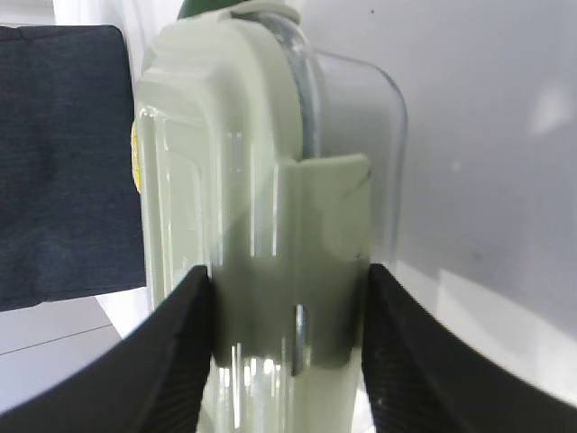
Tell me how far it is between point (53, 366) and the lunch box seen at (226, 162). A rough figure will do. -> The Euclidean distance from point (53, 366) to the lunch box seen at (226, 162) measures 127cm.
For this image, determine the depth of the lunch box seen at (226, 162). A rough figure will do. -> The lunch box seen at (226, 162) sits 10cm from the camera.
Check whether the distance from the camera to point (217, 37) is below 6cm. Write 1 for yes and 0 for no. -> 0
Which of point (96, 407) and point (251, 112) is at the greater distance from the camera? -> Of point (96, 407) and point (251, 112), the one with the larger depth is point (251, 112).
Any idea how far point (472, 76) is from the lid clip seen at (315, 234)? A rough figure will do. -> Measured point to point, point (472, 76) and the lid clip seen at (315, 234) are 6cm apart.
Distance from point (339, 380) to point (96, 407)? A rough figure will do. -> Taking depth into account, point (96, 407) and point (339, 380) are 6cm apart.
